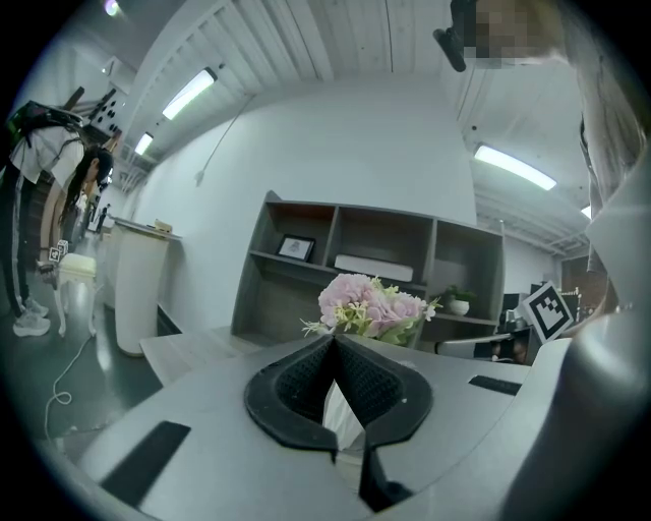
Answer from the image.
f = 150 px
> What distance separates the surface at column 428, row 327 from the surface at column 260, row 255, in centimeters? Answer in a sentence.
The direct distance between the surface at column 428, row 327 and the surface at column 260, row 255 works out to 66.0 centimeters.
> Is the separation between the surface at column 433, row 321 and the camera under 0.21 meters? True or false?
False.
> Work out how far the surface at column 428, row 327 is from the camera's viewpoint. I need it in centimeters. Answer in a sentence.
Looking through the camera, the surface at column 428, row 327 is about 46.3 centimeters away.
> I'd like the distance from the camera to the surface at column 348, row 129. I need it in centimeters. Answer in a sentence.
The camera sees the surface at column 348, row 129 at a depth of 75.3 centimeters.
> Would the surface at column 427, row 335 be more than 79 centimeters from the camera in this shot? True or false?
False.
